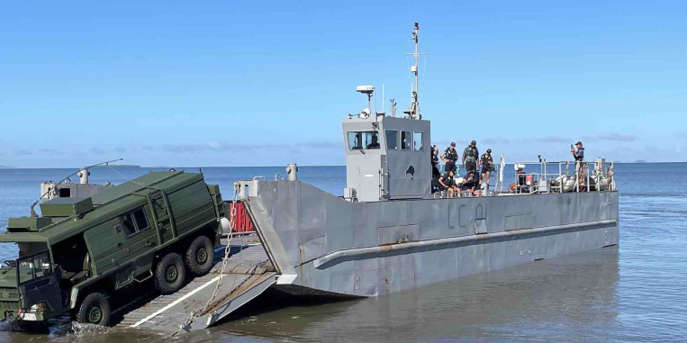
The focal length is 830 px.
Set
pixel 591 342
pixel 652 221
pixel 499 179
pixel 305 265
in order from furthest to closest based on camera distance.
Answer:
1. pixel 652 221
2. pixel 499 179
3. pixel 305 265
4. pixel 591 342

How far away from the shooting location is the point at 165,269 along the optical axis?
16284 mm

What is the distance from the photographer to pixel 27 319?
1433 centimetres

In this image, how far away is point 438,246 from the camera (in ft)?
70.8

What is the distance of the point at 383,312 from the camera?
17891mm

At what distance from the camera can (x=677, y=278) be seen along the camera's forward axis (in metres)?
22.8

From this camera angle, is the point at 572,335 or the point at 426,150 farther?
the point at 426,150

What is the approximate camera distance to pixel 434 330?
16.0 metres

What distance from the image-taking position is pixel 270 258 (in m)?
17.0

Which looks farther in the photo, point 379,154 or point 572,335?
point 379,154

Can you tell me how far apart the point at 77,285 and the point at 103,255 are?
2.28 ft

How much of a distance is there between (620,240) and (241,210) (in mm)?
20150

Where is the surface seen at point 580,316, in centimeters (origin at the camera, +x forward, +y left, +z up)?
(1736, -502, -307)

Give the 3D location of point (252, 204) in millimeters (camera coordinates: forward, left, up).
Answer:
(16218, 1753, -648)

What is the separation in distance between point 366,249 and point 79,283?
675 centimetres

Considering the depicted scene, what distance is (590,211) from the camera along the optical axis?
29.1 meters

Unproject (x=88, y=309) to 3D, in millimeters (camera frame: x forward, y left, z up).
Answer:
(15088, 4554, -2471)

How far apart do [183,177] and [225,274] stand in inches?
84.5

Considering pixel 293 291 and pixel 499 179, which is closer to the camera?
pixel 293 291

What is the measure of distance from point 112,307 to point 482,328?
7.09 m

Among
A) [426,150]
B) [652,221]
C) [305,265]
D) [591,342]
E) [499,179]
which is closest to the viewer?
[591,342]

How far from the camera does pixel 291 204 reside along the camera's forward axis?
17.1 m

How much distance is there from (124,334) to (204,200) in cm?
333
